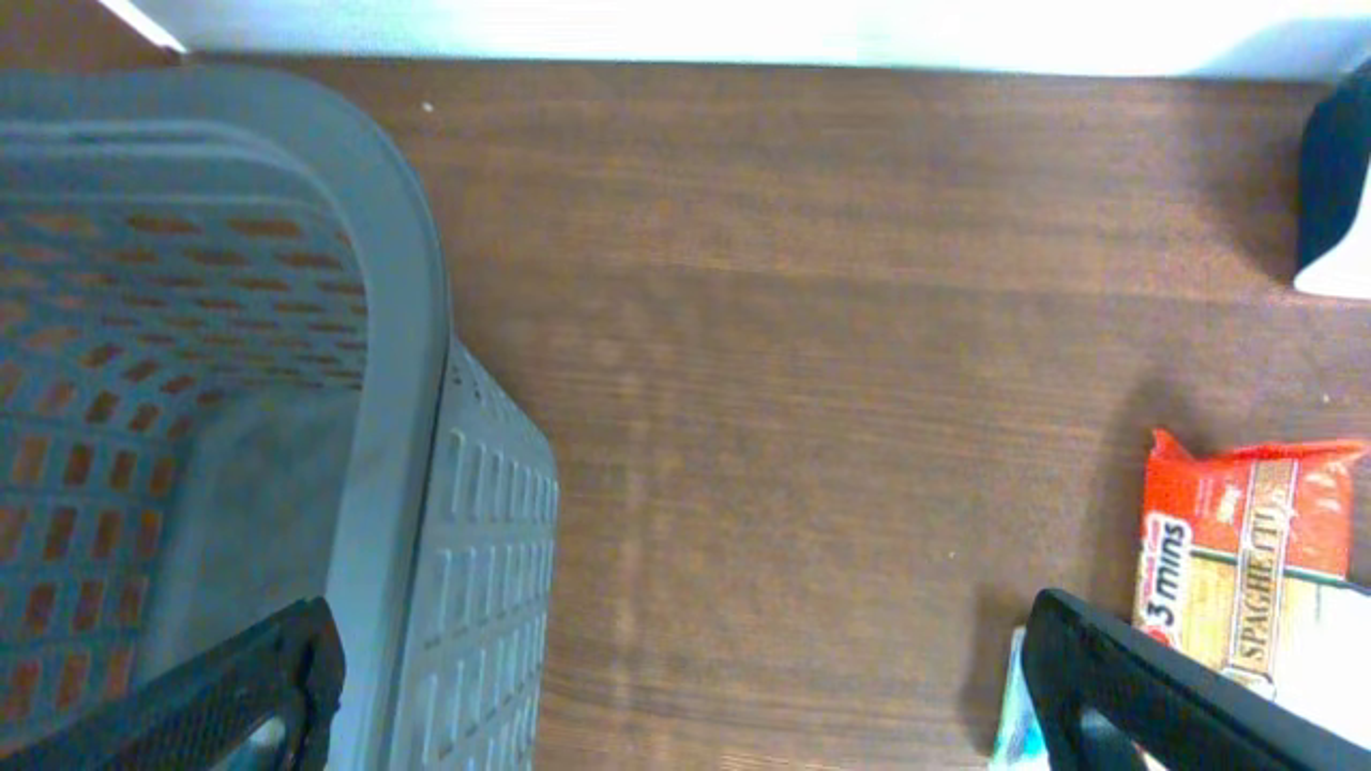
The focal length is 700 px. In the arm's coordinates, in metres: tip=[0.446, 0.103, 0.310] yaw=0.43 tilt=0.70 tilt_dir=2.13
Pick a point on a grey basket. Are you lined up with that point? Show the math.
Grey basket: at (410, 322)
Spot straight below the gripper: (745, 576)
Offset right in the image: about -0.066 m
Offset up in the image: about 0.060 m
Image right, in the arm's axes = (cos(yaw), sin(yaw)) = (cos(0.43), sin(0.43)) = (0.909, 0.417)
Image up, in the arm's axes = (-sin(yaw), cos(yaw)) = (-0.417, 0.909)
Move = offset right * image right + offset up * image up = -0.066 * (0.909, 0.417) + 0.060 * (-0.417, 0.909) = (-0.085, 0.027) m
Goal = tip + move = (0.446, 0.103) + (-0.085, 0.027) = (0.361, 0.130) m
Distance to move = sqrt((-0.085)^2 + 0.027^2) = 0.089 m
Lined up (within 0.02 m)? 0.089 >= 0.02, so no
